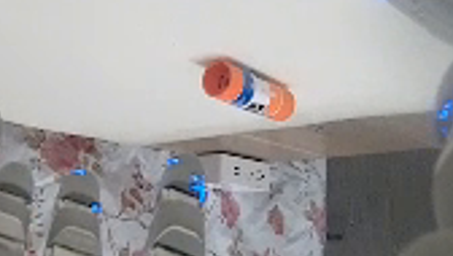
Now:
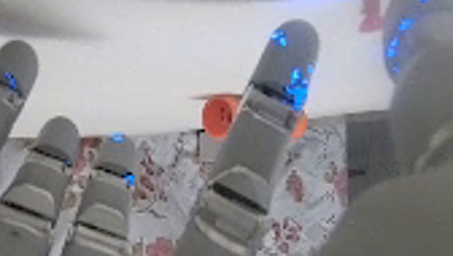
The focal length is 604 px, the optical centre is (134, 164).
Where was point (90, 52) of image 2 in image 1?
out of view
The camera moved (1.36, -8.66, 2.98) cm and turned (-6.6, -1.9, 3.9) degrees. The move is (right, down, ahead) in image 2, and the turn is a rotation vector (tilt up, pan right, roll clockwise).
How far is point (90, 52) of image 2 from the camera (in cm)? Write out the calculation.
In image 1: out of view, so can't triangulate
Depth ≈ 23.7 cm
